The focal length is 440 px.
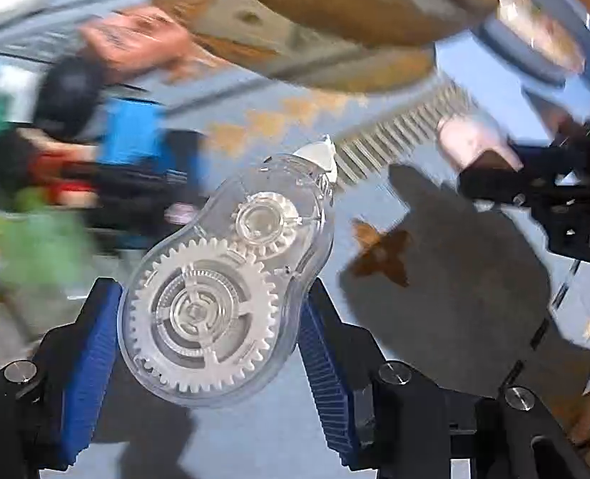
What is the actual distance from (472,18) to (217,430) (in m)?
0.284

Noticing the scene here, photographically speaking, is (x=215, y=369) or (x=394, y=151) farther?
(x=394, y=151)

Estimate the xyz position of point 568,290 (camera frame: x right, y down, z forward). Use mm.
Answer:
(190, 41, 258)

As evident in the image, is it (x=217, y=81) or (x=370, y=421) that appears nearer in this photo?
(x=370, y=421)

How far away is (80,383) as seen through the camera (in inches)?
2.91

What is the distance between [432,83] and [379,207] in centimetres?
14.8

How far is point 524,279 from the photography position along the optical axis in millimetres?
247

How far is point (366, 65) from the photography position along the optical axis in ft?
0.996

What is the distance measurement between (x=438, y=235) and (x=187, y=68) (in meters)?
0.177

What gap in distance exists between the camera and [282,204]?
0.131m

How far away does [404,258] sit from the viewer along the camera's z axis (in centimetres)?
22.5

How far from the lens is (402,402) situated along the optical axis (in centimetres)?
7.5

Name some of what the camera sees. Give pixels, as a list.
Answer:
- clear correction-tape dispenser (228,278)

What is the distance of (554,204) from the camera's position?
0.517 feet

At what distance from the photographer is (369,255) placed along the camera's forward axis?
0.716 ft

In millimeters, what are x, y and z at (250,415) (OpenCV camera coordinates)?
(-15, 69, 162)

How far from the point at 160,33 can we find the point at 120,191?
12.3 centimetres
